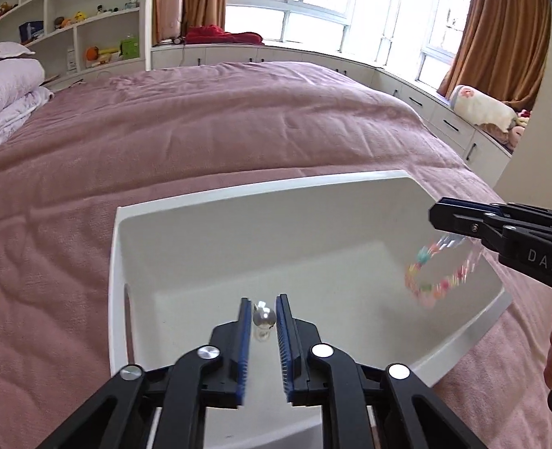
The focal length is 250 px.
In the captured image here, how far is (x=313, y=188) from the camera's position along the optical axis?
0.677 feet

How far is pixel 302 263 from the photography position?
268 millimetres

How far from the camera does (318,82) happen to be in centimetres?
82.5

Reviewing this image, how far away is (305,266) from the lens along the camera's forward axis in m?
0.266

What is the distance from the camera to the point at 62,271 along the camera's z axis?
211mm

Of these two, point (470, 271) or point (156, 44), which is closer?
point (470, 271)

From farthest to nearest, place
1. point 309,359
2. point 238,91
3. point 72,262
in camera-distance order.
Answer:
1. point 238,91
2. point 72,262
3. point 309,359

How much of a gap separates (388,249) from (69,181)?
18.97 inches

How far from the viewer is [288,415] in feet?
0.522

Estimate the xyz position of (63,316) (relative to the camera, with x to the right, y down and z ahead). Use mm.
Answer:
(-223, 93, 178)

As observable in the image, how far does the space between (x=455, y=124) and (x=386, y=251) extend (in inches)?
61.66

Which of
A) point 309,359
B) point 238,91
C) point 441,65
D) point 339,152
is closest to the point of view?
point 309,359

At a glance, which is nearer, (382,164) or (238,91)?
(382,164)

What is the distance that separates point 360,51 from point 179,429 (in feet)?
10.117

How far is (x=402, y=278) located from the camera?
10.64 inches

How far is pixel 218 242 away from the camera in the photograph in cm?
20.4

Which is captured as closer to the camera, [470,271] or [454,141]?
[470,271]

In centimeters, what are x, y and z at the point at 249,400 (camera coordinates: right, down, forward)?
(-2.0, 14.1, 16.5)

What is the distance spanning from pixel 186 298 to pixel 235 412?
11.6 centimetres

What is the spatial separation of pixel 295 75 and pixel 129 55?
86.1 centimetres

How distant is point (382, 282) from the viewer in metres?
0.263

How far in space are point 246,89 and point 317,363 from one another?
610 millimetres

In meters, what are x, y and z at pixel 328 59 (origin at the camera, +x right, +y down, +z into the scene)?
(0.430, -1.296, 1.636)
